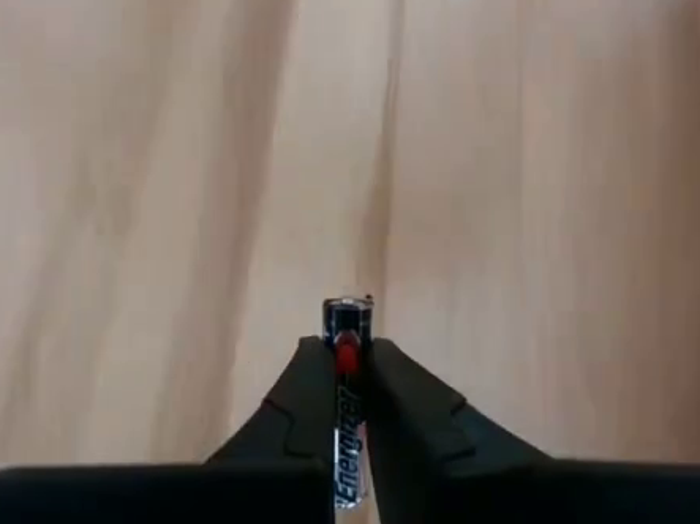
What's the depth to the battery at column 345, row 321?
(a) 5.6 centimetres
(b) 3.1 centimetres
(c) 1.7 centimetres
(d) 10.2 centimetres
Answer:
d
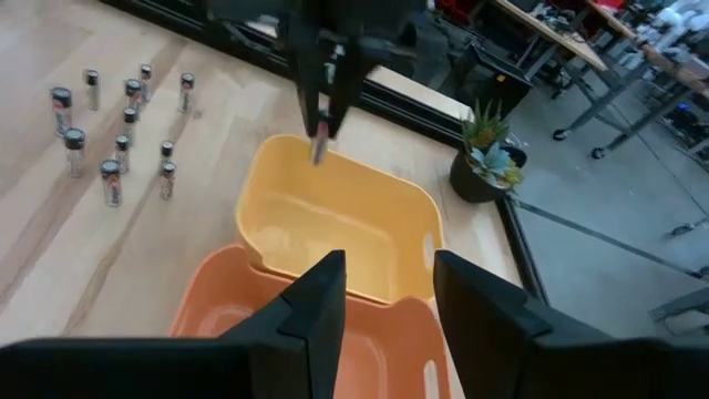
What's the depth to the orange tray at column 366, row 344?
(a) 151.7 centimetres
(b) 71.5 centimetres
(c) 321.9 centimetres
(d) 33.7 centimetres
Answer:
d
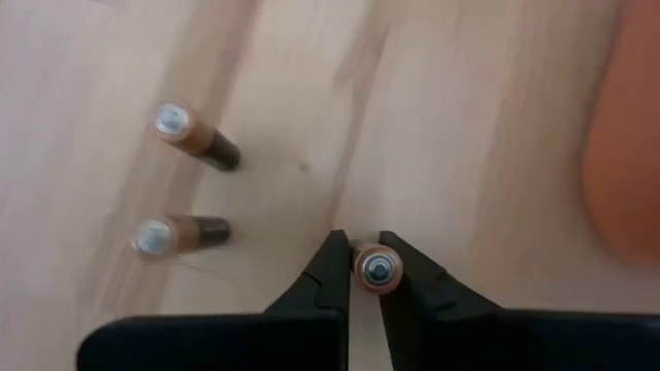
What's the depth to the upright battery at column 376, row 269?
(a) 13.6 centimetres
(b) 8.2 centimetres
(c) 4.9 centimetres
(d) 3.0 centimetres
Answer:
b
